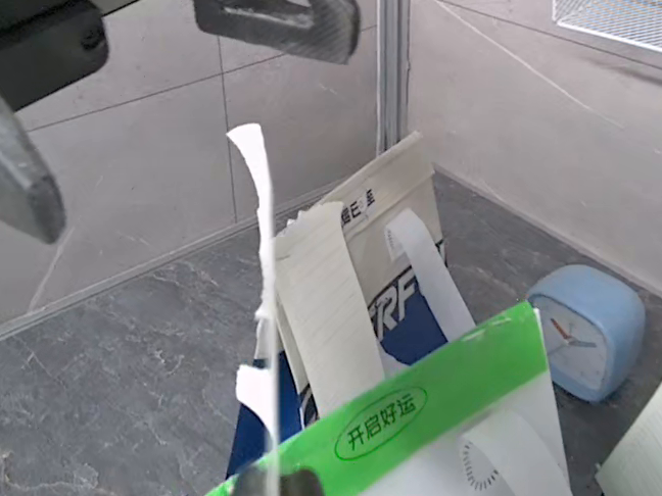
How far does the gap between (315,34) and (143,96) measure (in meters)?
0.711

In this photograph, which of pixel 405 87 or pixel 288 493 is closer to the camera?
pixel 288 493

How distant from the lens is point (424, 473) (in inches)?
12.34

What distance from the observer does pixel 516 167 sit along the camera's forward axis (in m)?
0.931

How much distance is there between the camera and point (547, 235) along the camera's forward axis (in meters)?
0.867

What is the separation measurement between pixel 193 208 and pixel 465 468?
0.682 meters

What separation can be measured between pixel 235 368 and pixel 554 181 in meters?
0.457

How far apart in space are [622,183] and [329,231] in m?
0.495

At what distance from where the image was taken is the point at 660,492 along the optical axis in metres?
0.396

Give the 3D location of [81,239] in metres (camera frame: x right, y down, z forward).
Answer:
(-0.317, -0.015, 0.856)

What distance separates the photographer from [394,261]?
50.6cm

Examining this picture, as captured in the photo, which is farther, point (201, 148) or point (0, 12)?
point (201, 148)

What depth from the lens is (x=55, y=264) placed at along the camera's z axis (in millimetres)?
851

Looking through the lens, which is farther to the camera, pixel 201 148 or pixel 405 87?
pixel 405 87

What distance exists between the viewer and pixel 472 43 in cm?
91.0

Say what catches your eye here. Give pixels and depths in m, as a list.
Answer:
- pale blue alarm clock [586, 333]: 0.640 m

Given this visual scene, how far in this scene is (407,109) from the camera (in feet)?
3.518

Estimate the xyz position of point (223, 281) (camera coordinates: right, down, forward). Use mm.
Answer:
(-130, 30, 820)
